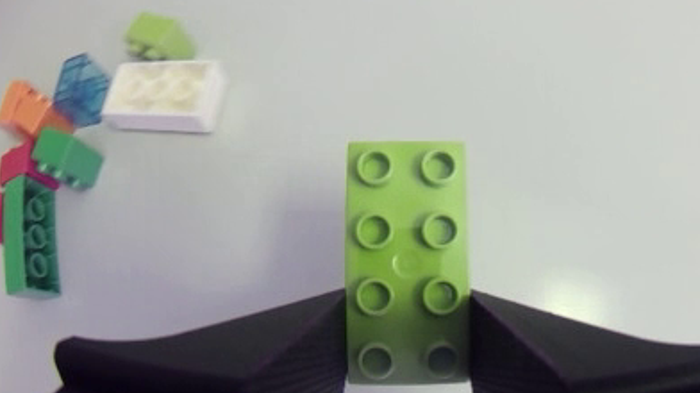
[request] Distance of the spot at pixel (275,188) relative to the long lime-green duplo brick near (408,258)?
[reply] About 0.104 meters
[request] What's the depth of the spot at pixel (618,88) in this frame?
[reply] About 0.192 meters
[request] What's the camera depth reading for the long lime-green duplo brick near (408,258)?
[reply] About 0.100 meters
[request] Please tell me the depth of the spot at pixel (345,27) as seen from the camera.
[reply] About 0.213 meters
